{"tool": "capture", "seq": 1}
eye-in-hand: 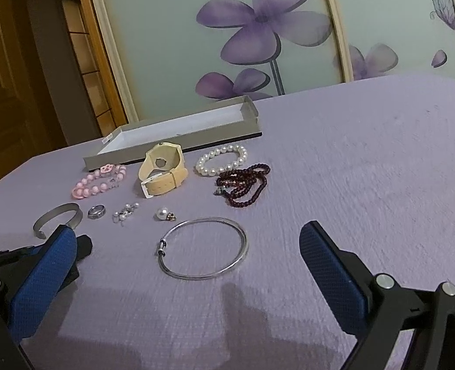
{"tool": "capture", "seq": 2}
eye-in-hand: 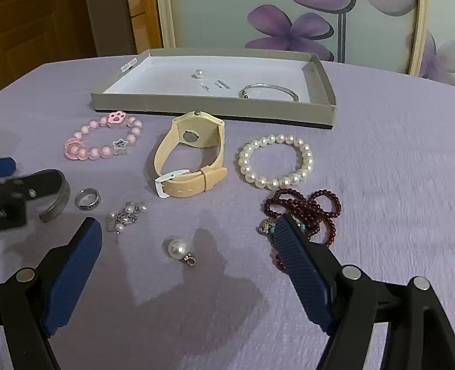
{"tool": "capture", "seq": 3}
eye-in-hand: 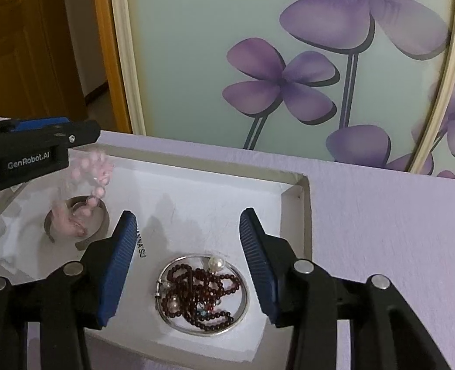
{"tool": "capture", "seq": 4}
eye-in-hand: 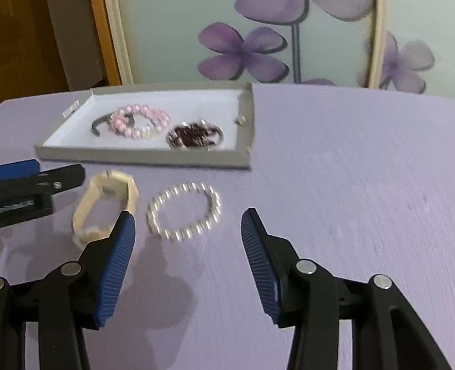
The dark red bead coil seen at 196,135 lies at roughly 0.333 meters from the camera.
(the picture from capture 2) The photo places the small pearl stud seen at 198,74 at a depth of 0.365 meters.
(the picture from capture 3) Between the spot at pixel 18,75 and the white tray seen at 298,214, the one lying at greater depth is the spot at pixel 18,75.
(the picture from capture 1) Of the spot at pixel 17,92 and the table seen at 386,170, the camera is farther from the spot at pixel 17,92.
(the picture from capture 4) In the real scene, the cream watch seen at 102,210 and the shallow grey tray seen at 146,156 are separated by 0.078 meters, point to point.
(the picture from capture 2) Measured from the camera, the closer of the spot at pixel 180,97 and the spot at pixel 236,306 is the spot at pixel 236,306.
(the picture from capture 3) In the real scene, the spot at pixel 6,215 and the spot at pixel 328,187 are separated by 0.358 meters, point to point.
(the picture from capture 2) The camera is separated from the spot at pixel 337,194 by 0.206 meters.
